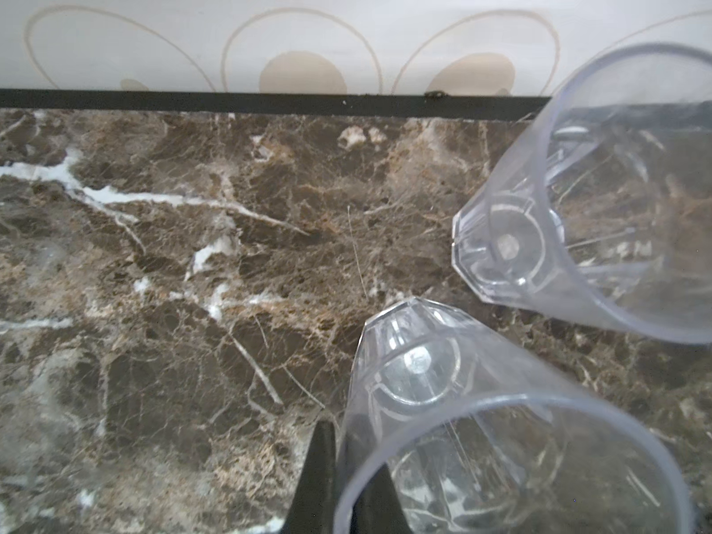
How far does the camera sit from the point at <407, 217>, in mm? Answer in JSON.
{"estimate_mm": 177}

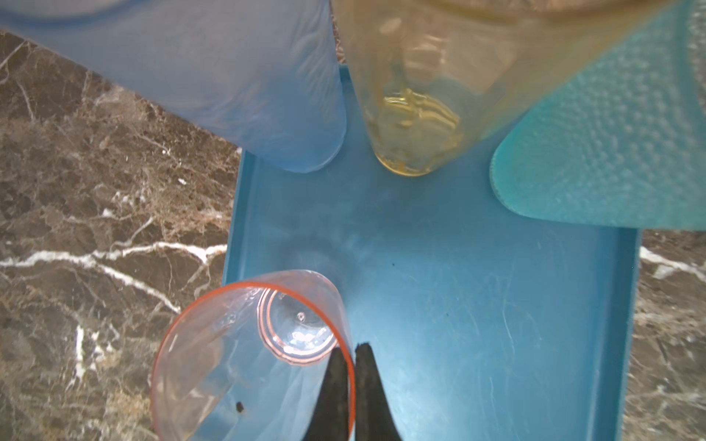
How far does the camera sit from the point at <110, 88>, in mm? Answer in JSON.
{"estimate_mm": 207}

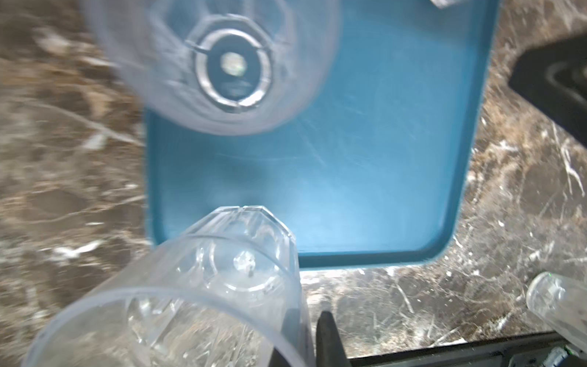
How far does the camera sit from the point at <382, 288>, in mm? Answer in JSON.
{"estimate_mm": 246}

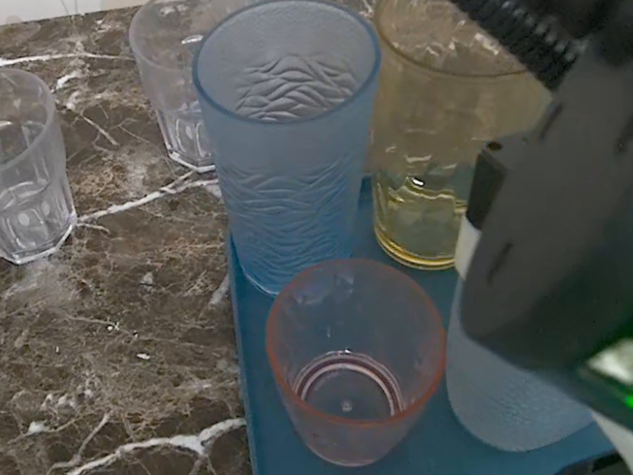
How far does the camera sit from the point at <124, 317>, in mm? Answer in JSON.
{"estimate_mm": 378}

